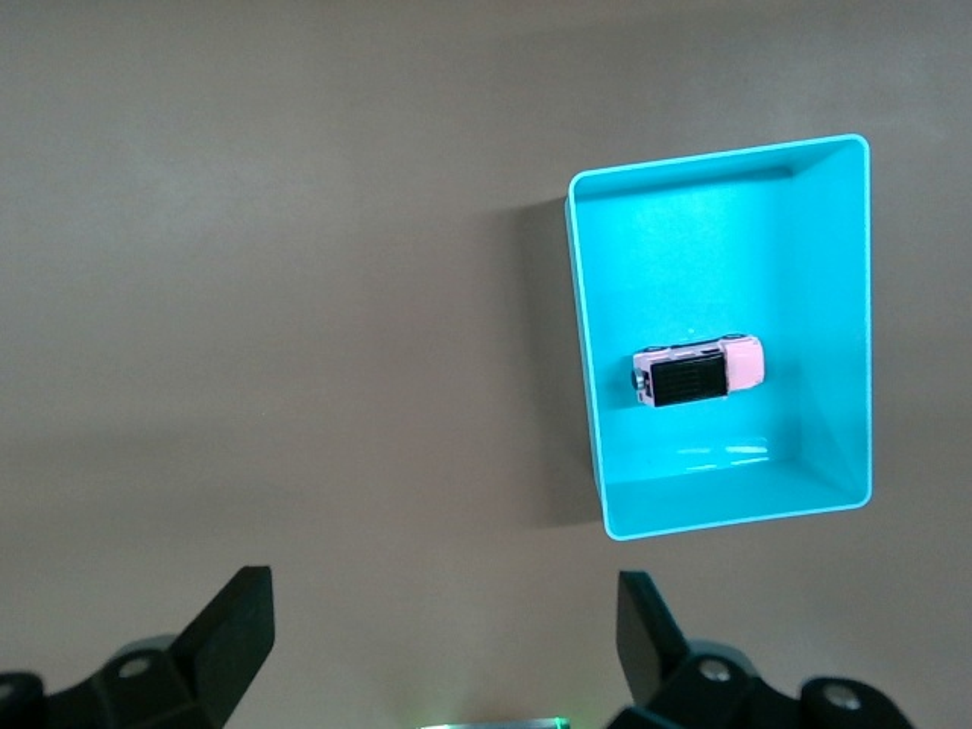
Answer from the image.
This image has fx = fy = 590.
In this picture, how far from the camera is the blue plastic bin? 0.574 metres
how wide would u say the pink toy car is 0.058 metres
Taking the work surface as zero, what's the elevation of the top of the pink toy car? 0.050 metres
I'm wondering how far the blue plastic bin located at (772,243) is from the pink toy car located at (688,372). 0.158 metres
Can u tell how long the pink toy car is 0.125 metres
